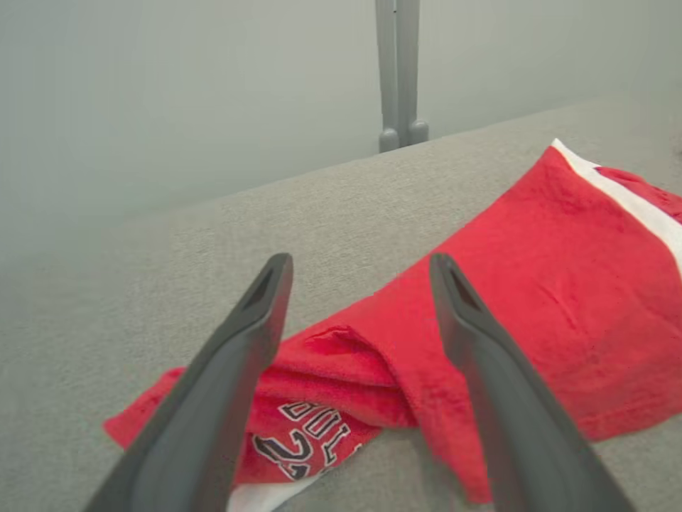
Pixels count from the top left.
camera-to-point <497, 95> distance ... 69.0 cm
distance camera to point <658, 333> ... 16.0 cm
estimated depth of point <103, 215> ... 63.9 cm
